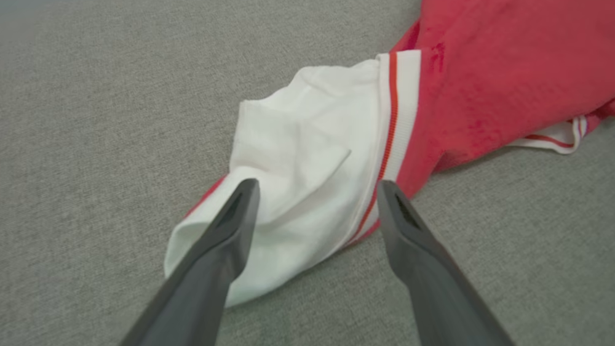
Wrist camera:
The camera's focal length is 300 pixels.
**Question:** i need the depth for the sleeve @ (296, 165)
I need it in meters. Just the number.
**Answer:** 0.116

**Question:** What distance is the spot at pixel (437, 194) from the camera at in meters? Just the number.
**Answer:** 0.150

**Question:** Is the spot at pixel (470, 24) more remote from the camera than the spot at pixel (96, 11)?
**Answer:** nope

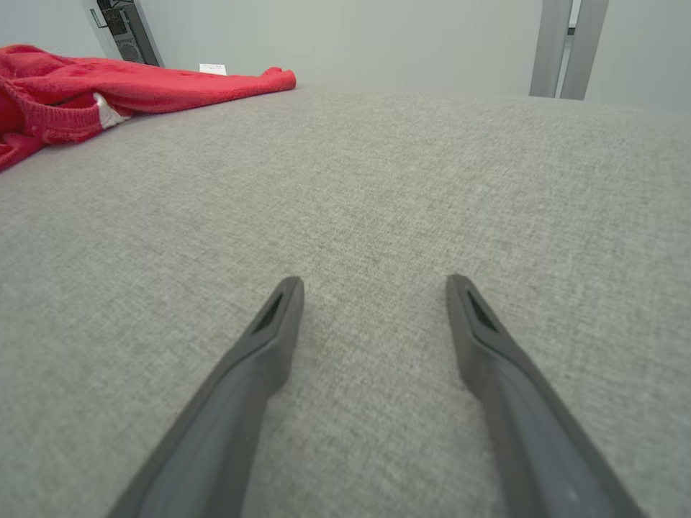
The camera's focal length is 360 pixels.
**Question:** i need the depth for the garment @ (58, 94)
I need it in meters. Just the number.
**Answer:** 0.284

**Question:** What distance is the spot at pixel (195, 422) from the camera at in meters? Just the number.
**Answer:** 0.062

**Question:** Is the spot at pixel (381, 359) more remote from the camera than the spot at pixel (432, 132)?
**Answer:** nope

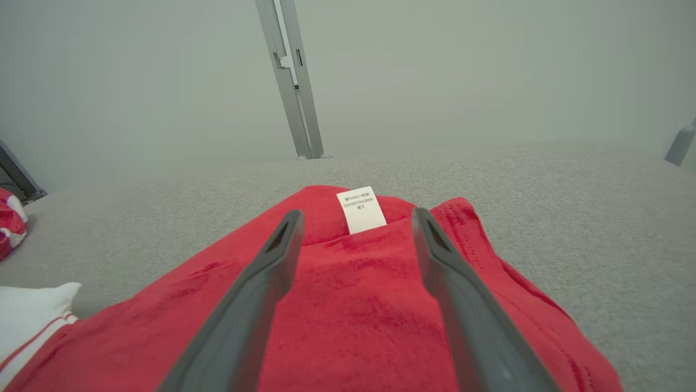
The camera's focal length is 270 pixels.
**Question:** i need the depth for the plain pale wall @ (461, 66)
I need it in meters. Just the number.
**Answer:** 0.605

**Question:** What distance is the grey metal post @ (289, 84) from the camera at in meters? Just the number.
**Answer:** 0.662

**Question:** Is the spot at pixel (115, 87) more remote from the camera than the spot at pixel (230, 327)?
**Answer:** yep

